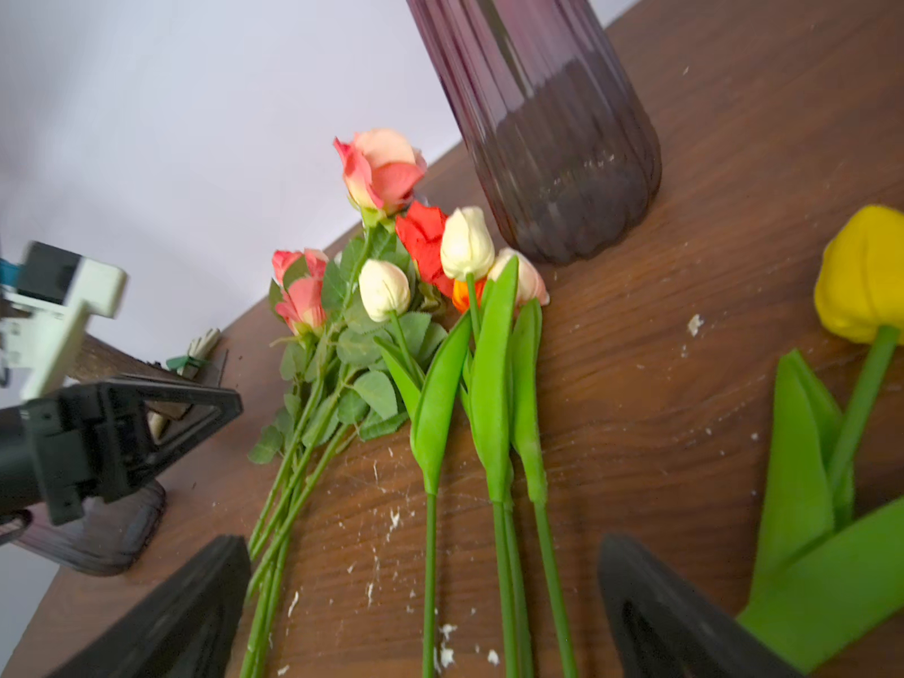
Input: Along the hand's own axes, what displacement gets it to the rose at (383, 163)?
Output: Left: 2.4 centimeters / up: 7.0 centimeters / forward: 27.4 centimeters
